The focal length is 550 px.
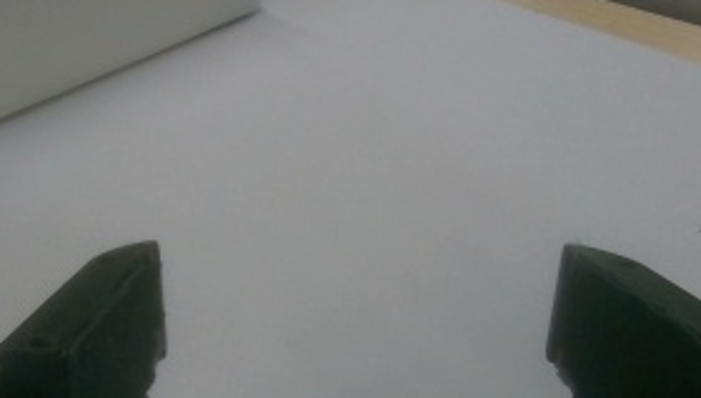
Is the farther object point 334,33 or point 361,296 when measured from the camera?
point 334,33

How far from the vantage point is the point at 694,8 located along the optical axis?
193.8 centimetres

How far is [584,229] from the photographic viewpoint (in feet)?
0.815

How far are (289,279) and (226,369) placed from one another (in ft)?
0.159

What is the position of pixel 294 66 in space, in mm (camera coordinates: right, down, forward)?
(-38, -87, 362)

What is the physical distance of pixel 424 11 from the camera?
415 mm

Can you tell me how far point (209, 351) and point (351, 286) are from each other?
0.210ft

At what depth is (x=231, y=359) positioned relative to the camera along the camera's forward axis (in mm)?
202

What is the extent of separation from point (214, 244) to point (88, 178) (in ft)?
0.300

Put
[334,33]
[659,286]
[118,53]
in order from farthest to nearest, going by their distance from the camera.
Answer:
[334,33], [118,53], [659,286]

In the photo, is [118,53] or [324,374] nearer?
[324,374]

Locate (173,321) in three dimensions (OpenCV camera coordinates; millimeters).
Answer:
(-72, 50, 215)

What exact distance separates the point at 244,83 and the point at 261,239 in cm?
13.8

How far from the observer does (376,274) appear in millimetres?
232

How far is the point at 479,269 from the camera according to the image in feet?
0.765

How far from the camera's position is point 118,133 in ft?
1.027

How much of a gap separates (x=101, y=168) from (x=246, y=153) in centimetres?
8.0

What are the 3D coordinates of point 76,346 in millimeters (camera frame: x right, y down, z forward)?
(-32, 17, 61)

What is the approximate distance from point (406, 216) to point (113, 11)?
0.231 m

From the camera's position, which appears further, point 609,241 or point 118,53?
point 118,53

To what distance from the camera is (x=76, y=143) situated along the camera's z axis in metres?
0.307

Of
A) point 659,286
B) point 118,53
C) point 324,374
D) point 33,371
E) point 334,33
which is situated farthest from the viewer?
point 334,33

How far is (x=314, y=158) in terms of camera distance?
292 millimetres
